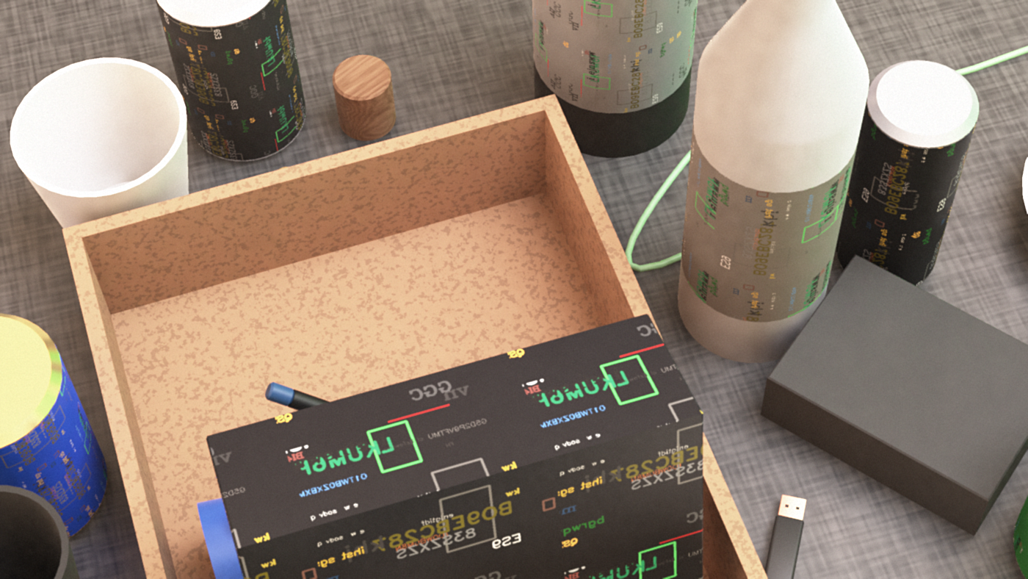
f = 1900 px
distance from the cylinder near <364, 97> to pixel <346, 439>, in millimetres?
Answer:
327 millimetres.
distance from the box near <907, 393> to the USB stick near <786, 538>, in millimetres?
Answer:
93 millimetres.
distance from pixel <371, 61> to the cup near <102, 139>, in millimetres?
Answer:
152 millimetres.
distance from pixel <343, 574> to pixel <567, 528>, in millimetres?
Answer:
93 millimetres.
